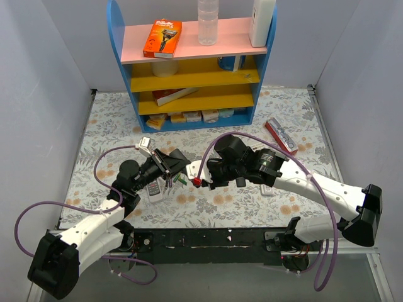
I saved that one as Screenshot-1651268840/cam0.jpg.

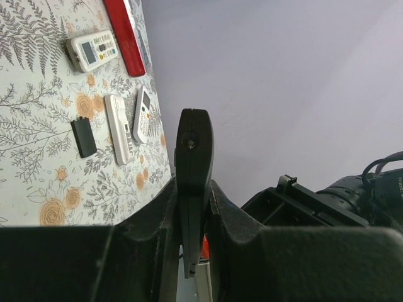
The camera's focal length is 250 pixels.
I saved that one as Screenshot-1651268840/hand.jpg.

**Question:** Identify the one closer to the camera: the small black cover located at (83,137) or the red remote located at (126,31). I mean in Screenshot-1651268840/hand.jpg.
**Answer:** small black cover

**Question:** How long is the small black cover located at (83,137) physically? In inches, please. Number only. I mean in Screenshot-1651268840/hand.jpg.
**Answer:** 2.4

